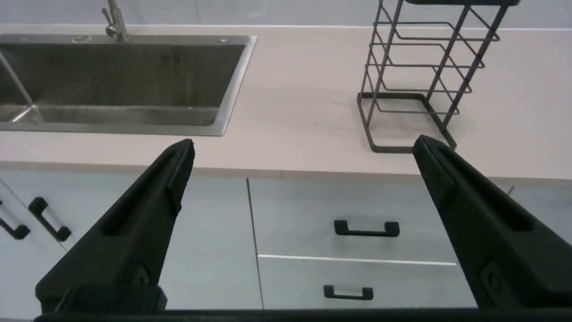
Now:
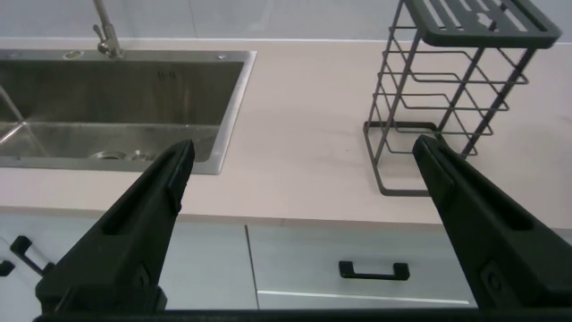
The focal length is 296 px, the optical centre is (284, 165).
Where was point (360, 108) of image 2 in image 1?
[353, 82]
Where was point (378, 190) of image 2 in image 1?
[369, 148]
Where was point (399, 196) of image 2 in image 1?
[388, 153]
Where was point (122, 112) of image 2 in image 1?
[128, 94]
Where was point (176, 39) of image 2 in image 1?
[179, 27]
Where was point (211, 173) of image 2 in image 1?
[215, 134]
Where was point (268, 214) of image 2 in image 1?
[269, 167]
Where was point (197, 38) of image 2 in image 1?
[199, 26]
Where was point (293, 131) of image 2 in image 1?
[291, 101]
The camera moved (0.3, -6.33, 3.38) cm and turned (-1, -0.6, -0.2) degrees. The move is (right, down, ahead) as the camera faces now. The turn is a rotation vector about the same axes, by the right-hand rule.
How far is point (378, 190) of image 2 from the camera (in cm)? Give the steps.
In image 1: (369, 148)
Lens distortion: small
Corrected for the turn = (369, 148) rotated by (1, 0.6, 0.2) degrees = (373, 143)
Shift in y = 143 - 190 = -47 px
Pixels from centre = 143 - 165 = -22 px
Depth = (focal length × move down - pixels from centre × move ahead) / shift = (296 × (-6.33) - (-22) × 3.38) / (-47) = (-1873.68 - (-74.36)) / (-47) = -1799.32 / (-47) = 38.3 cm
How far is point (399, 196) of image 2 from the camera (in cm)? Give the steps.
In image 1: (388, 153)
Lens distortion: small
Corrected for the turn = (388, 153) rotated by (1, 0.6, 0.2) degrees = (392, 148)
Shift in y = 148 - 196 = -48 px
Pixels from centre = 148 - 165 = -17 px
Depth = (focal length × move down - pixels from centre × move ahead) / shift = (296 × (-6.33) - (-17) × 3.38) / (-48) = (-1873.68 - (-57.46)) / (-48) = -1816.22 / (-48) = 37.8 cm
